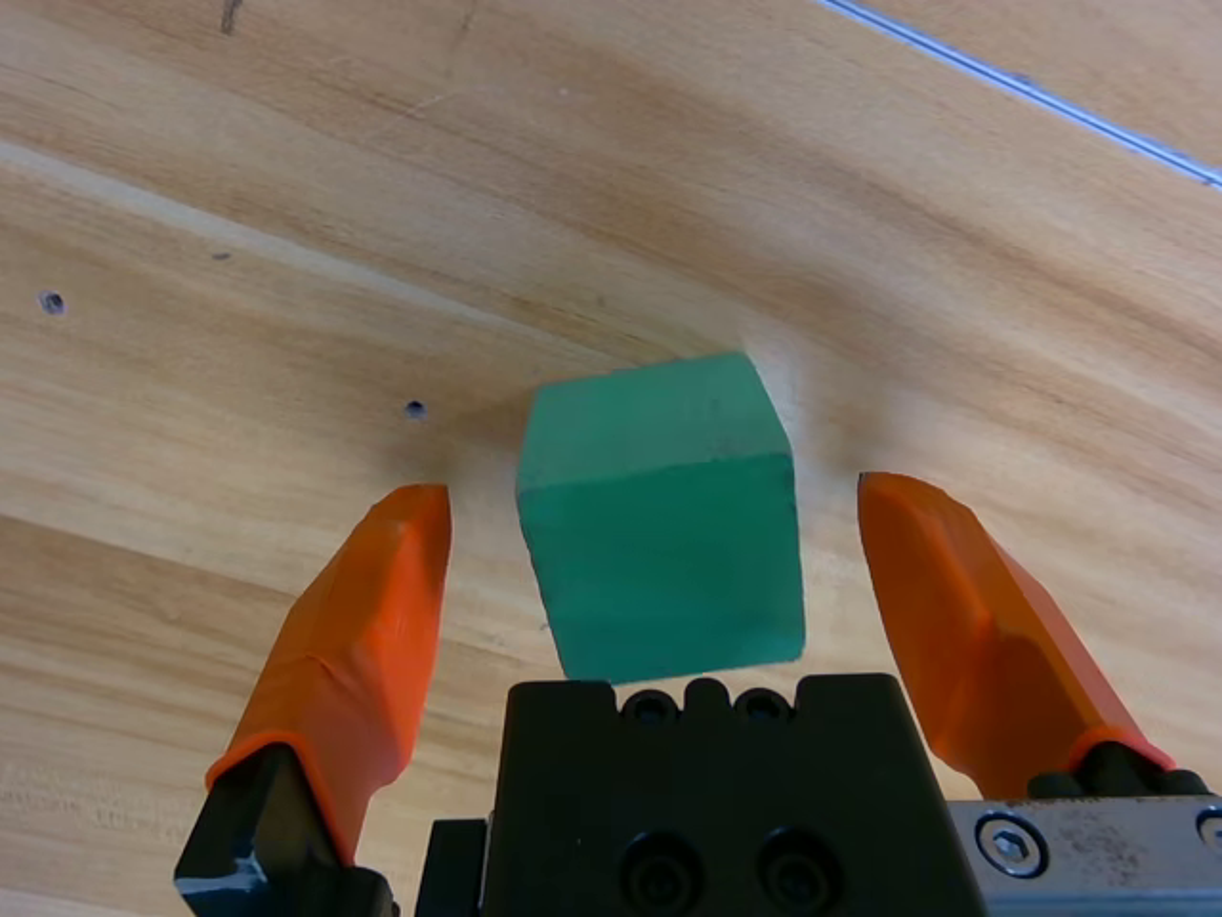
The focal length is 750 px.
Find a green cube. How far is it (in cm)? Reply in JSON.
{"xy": [659, 514], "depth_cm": 11.1}
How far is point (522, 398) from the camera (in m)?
0.146
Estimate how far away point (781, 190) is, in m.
0.128
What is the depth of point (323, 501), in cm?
15.7
